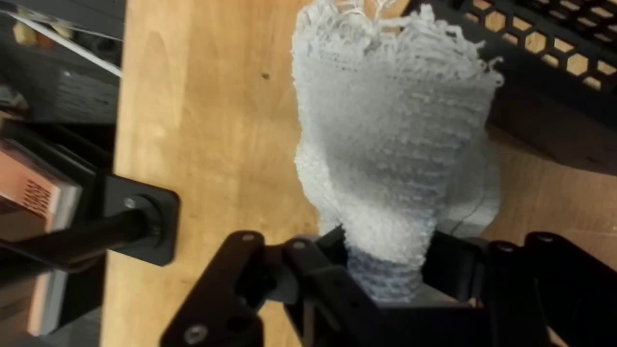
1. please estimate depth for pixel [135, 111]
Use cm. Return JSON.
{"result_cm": 34.5}
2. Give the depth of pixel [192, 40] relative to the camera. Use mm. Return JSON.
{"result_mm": 319}
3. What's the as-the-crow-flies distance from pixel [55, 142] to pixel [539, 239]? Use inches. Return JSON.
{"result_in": 47.0}
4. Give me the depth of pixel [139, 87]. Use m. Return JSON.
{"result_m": 0.341}
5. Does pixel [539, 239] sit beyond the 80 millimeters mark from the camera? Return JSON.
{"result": true}
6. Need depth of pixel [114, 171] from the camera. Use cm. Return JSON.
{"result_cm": 36.2}
